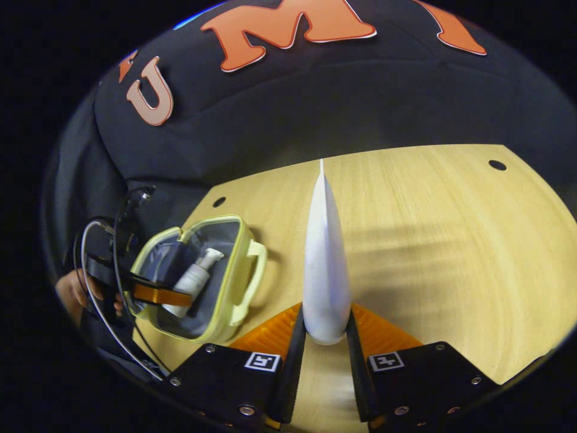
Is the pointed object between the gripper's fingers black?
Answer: No, the pointed object between the fingers is white.
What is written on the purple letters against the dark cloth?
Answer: The letters on the dark cloth are orange, not purple, and no writing can be seen on them.
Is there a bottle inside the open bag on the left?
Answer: Yes, a white bottle is lying inside the open bag.
I need to know: is point (369, 180) over 200 mm from the camera?
Answer: yes
Can you measure the point near (324, 258) to point (308, 328)? Reply in plain English.
Answer: It's about 57 mm.
What's the camera's distance to the point near (324, 258)? Reply in plain English.
Answer: About 107 mm.
